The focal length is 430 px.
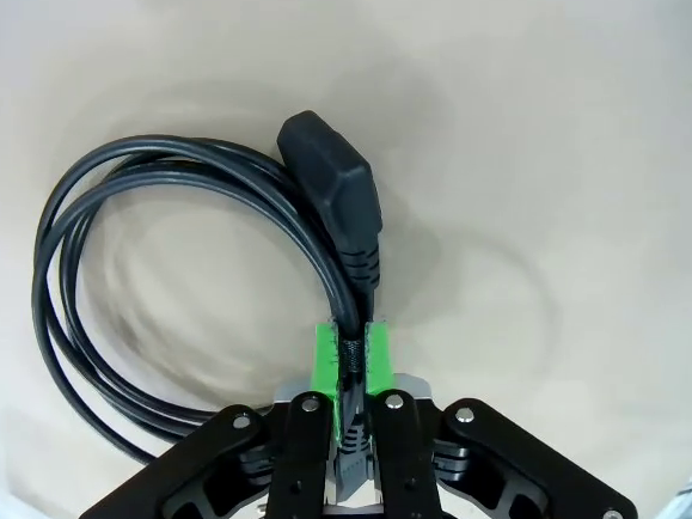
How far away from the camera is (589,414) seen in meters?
0.171

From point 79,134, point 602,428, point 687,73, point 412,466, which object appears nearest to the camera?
point 412,466

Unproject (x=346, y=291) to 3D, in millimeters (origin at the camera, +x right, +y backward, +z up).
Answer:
(0, -141, -10)

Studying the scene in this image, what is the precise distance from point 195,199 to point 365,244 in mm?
71

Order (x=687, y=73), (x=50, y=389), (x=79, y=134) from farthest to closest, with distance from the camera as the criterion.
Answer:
(x=50, y=389), (x=79, y=134), (x=687, y=73)

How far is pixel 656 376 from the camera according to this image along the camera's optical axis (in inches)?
6.27

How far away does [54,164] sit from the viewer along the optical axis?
159 mm

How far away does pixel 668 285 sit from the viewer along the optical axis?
144 millimetres

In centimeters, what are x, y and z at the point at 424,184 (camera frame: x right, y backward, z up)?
(2.7, -14.5, 2.6)

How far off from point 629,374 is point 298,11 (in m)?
0.199

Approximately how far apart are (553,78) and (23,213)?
0.235 meters

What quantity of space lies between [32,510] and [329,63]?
0.458 meters

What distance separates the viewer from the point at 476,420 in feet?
0.326

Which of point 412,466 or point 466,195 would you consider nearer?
point 412,466

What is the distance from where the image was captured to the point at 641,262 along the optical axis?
143mm

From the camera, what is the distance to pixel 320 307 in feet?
0.548

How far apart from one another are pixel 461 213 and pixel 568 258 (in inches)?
1.77

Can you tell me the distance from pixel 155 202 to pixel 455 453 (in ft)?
0.457

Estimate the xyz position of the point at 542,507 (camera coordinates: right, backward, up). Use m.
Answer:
(0.042, -0.076, -0.053)

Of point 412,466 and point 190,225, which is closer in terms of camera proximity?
point 412,466

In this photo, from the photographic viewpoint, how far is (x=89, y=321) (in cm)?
18.7

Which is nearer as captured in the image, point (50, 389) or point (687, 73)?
point (687, 73)

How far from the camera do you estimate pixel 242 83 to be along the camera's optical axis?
0.458ft
